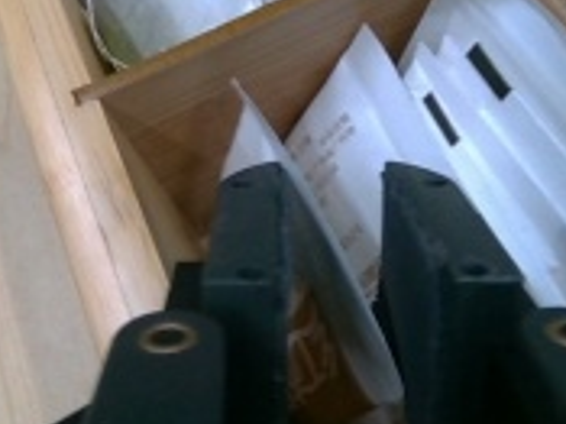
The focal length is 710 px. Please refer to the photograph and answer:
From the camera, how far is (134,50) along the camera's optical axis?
0.14 m

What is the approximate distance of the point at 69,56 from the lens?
0.367 feet

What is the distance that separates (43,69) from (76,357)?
0.09 meters

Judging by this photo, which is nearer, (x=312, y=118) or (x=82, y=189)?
(x=82, y=189)

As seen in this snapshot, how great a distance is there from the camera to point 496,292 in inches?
2.76

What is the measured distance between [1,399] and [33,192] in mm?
54

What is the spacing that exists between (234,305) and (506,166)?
54 mm

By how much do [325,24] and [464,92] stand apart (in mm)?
25

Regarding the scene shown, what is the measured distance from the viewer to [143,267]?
0.10m

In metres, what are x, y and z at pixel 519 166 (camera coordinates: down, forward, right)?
(-0.007, 0.104, 0.035)

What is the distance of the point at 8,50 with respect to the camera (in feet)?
0.38

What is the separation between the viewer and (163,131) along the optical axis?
0.393 ft

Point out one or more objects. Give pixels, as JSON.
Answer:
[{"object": "half-hidden tea bag", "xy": [318, 270]}]

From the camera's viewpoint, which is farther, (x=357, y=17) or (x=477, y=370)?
(x=357, y=17)

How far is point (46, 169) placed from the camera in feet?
0.34

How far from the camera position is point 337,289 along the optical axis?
3.84 inches

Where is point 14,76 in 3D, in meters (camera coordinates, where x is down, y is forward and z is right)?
(-0.022, 0.112, -0.044)
